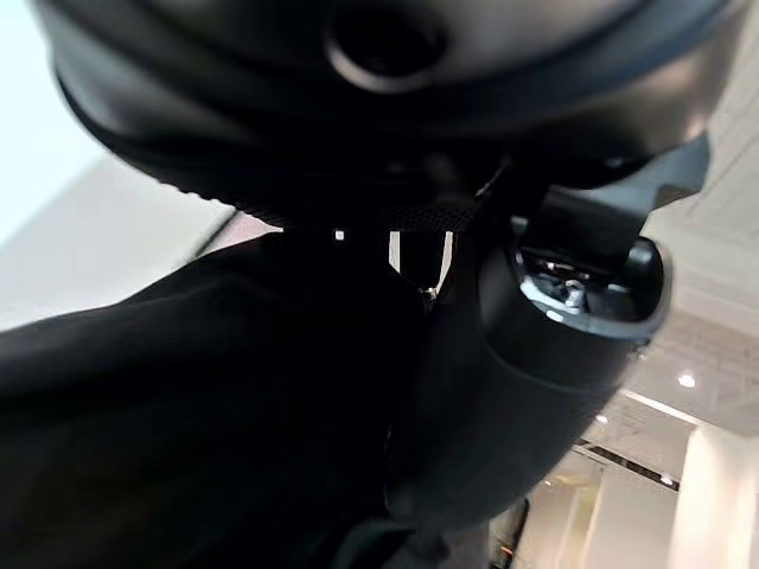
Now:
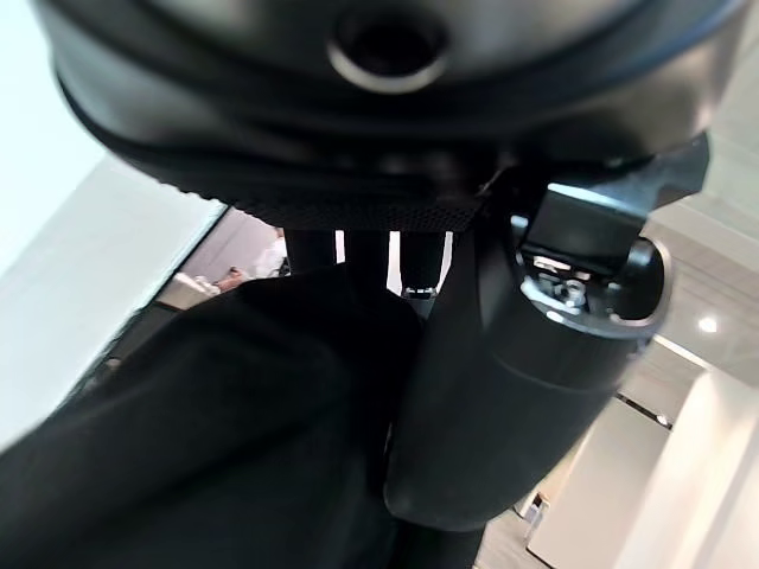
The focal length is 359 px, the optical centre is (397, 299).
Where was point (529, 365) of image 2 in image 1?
on the gripper
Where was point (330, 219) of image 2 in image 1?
on the gripper
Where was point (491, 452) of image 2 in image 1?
on the gripper
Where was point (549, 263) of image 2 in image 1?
moved
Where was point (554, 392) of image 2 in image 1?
on the gripper
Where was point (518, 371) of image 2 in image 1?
on the gripper
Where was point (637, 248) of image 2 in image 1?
on the gripper
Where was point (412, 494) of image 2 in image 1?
on the gripper
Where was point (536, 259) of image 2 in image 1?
moved
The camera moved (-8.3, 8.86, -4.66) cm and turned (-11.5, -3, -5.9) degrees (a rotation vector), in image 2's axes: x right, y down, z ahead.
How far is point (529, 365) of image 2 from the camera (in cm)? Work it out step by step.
In image 1: it moves with the camera, so can't triangulate
Depth ≈ 6.4 cm
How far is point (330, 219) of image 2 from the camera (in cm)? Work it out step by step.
In image 1: it moves with the camera, so can't triangulate
Depth ≈ 8.8 cm
